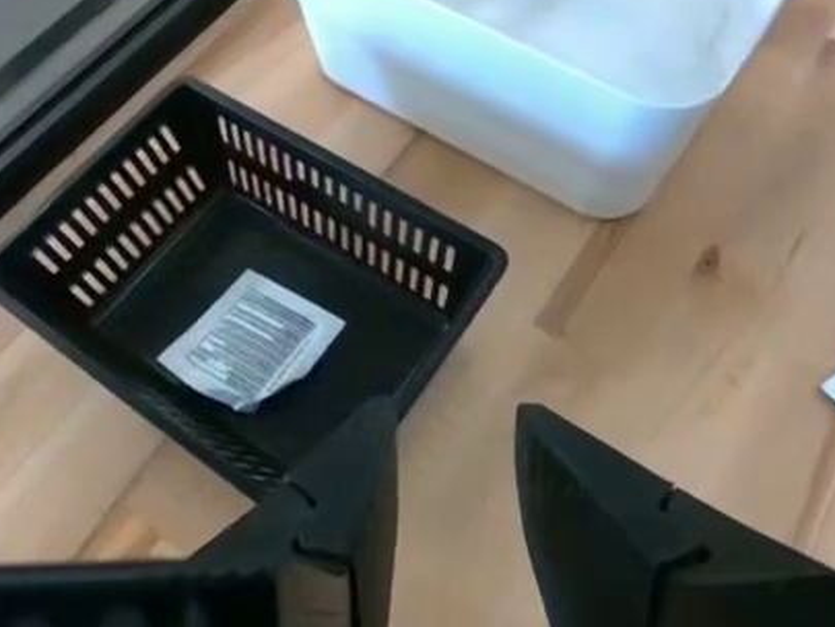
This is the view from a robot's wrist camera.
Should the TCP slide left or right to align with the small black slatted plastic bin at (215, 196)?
Hmm, left.
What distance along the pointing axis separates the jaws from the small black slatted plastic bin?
7.9 inches.
